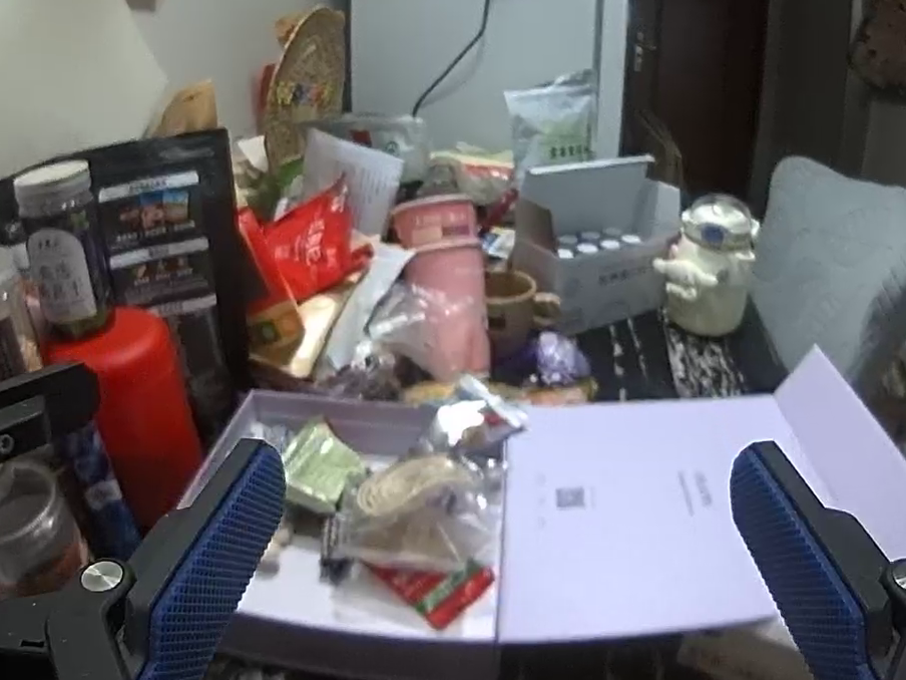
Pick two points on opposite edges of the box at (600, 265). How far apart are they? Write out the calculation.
True span ≈ 19.5 cm
Opposite edges: (588, 162), (607, 323)
Span in pixels = √((607 - 588)² + (323 - 162)²) = 162 px
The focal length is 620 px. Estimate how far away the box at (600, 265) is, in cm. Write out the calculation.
Depth = focal length × true span / span in pixels = 620 × 19.5 / 162 = 74.6 cm
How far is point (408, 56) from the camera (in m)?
1.07
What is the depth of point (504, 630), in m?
0.29
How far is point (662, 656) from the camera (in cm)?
32.9
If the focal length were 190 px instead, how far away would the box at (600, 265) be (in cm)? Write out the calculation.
Depth = focal length × true span / span in pixels = 190 × 19.5 / 162 = 22.9 cm
